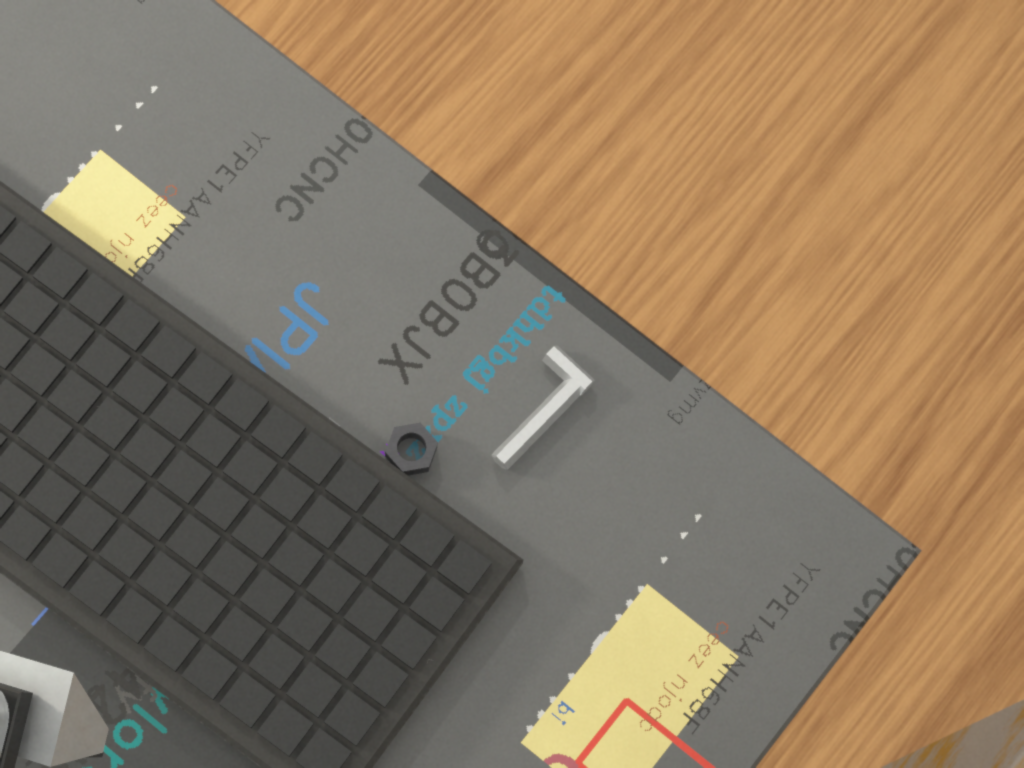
the nut at column 419, row 435 camera distance ... 97 centimeters
deeper object, the surface at column 386, row 209 vs the surface at column 741, row 146 ... the surface at column 741, row 146
range the nut at column 419, row 435 to the hex key at column 547, row 409 ... 5 centimeters
camera-to-hex key at column 547, row 409 distance ... 98 centimeters
the surface at column 371, row 207 depth value ... 101 centimeters
viewer distance to the surface at column 922, row 18 ... 208 centimeters
